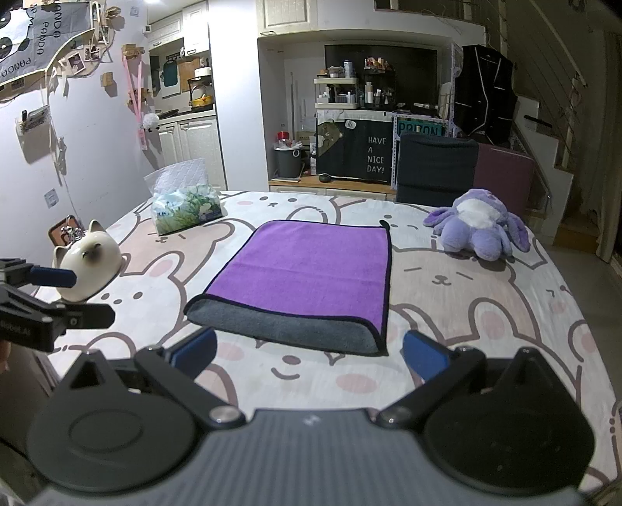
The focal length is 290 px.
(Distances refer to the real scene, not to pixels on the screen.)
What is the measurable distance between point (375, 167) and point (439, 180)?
103.1 cm

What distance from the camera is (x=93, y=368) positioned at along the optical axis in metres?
0.068

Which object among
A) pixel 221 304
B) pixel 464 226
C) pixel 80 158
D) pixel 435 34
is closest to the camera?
pixel 221 304

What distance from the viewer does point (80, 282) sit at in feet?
1.433

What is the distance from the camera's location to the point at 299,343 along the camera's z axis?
0.373 meters

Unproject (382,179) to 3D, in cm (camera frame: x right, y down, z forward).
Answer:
(57.1, -68.8, 220.9)

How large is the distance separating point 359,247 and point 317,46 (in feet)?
7.737

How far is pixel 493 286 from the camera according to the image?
0.451 metres

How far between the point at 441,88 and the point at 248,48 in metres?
1.567

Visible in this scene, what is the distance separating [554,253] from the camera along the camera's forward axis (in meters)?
1.807

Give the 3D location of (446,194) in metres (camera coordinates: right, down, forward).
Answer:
(0.652, -0.339, 1.263)

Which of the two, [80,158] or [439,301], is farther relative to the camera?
[80,158]

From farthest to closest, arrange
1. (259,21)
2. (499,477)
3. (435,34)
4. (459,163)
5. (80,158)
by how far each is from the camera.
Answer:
(259,21), (435,34), (459,163), (80,158), (499,477)

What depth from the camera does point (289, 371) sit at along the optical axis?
34.6cm

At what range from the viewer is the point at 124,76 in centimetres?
85.6

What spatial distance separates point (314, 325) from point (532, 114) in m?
2.245

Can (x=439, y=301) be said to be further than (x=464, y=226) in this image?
No

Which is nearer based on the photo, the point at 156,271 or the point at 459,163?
the point at 156,271

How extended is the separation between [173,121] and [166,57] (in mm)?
997

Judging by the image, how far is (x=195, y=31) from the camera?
5.652ft

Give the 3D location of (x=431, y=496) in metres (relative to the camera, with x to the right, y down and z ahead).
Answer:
(0.020, 0.038, 0.033)

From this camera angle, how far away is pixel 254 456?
1.75 inches

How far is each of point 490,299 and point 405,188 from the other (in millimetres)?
970
